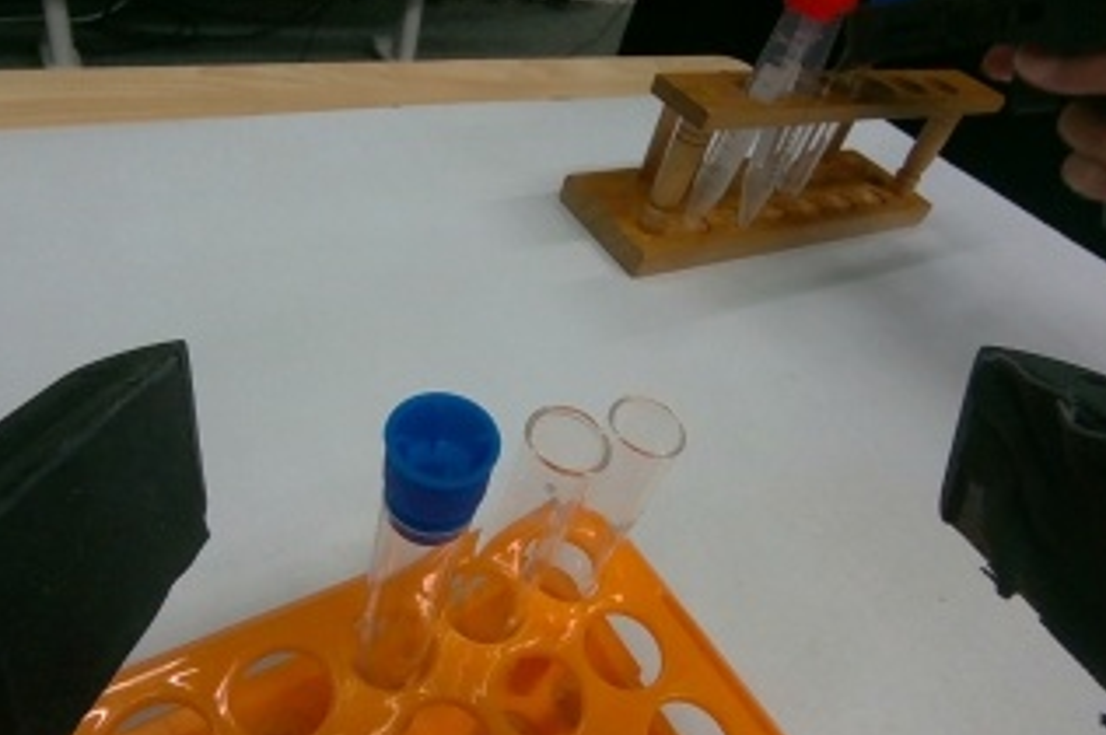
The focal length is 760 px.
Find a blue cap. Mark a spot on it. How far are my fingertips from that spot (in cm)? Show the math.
Where the fingertips would meet: pixel (565, 394), depth ~ 11.4 cm
Blue cap: pixel (442, 435), depth ~ 11.0 cm
Forward = object depth - fingertip depth = 11.0 - 11.4 = -0.4 cm
Right of the fingertips ~ -1.8 cm
Down from the fingertips ~ 0.6 cm
Total distance = sqrt(forward**2 + right**2 + down**2) = sqrt((-0.4)**2 + (-1.8)**2 + 0.6**2) = 1.9 cm
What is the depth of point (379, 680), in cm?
14.6
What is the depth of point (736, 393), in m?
0.313
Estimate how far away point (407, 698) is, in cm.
14.7
